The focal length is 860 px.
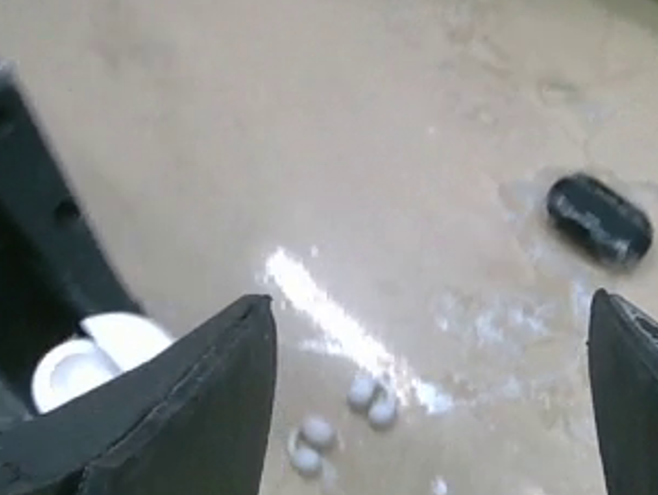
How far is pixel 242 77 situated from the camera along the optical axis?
586 millimetres

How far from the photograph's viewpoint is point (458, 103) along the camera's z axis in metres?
0.55

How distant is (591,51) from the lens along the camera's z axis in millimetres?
554

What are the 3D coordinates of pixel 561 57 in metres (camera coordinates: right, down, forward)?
(0.155, -0.127, 0.555)

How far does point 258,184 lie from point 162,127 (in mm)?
81

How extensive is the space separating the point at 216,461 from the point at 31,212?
0.16m

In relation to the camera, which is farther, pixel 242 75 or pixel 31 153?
pixel 242 75

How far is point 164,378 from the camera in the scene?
0.10 m

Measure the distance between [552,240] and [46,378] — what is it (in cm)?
32.8

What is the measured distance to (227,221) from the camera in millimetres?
537

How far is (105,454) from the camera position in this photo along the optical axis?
0.08 metres

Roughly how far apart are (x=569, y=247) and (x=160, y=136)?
273 mm

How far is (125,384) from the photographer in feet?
0.34

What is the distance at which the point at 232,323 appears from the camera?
126mm

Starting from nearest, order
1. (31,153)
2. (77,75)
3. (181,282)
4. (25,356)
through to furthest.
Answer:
1. (31,153)
2. (25,356)
3. (181,282)
4. (77,75)

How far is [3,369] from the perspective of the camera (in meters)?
0.29

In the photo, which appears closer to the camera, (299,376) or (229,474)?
(229,474)

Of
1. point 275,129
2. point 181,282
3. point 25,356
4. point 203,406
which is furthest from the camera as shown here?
point 275,129

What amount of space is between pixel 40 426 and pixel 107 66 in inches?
21.56

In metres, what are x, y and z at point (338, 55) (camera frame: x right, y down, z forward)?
(0.007, -0.131, 0.582)

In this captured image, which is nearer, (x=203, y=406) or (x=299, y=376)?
(x=203, y=406)

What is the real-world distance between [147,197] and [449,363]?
218mm

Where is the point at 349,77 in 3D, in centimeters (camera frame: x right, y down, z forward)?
(1.5, -11.4, 57.3)
